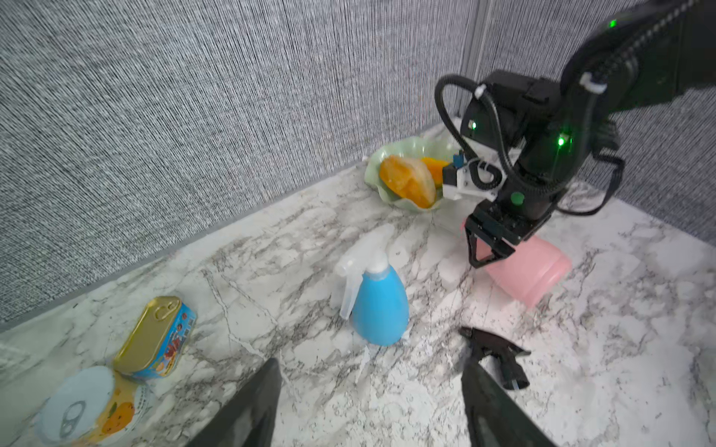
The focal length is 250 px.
Does point [201, 53] appear deeper in the image than point [323, 416]?
yep
Check if point [101, 275] is closer to camera than the upright blue bottle at [381, 306].
nope
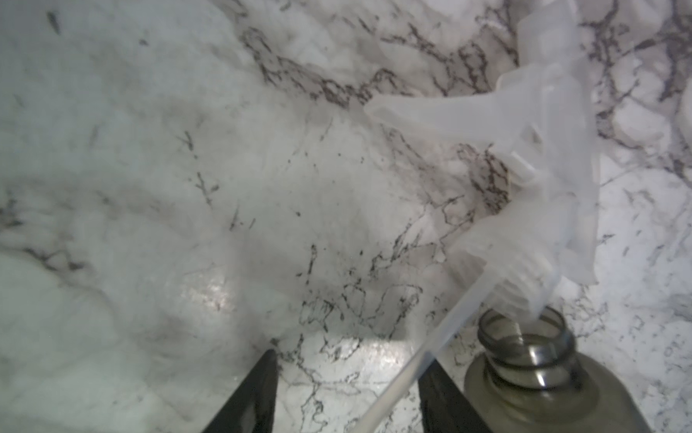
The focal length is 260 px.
Check if point [629, 302] is closer to camera than the loose translucent spray nozzle at [544, 148].
nope
